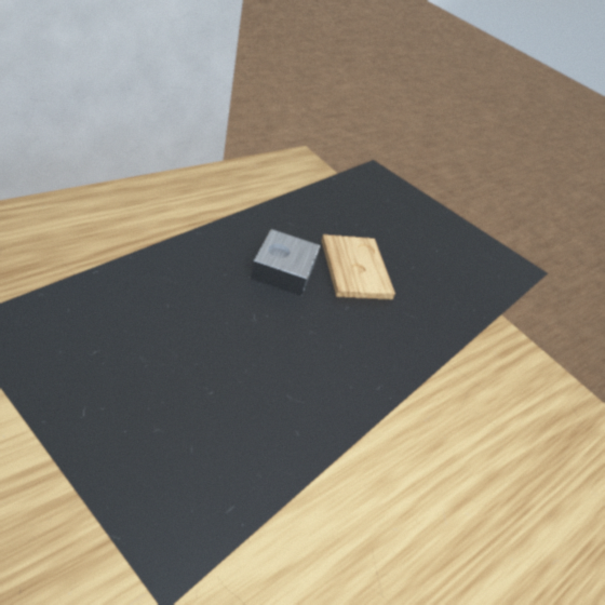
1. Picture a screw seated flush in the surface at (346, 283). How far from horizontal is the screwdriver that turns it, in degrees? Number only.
90
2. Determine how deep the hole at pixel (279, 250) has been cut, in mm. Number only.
7
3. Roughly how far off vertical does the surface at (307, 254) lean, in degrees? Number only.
90
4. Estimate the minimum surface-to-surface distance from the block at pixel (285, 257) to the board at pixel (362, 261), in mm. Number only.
18
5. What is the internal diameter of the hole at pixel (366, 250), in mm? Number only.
25
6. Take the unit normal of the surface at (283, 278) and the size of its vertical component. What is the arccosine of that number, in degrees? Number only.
90
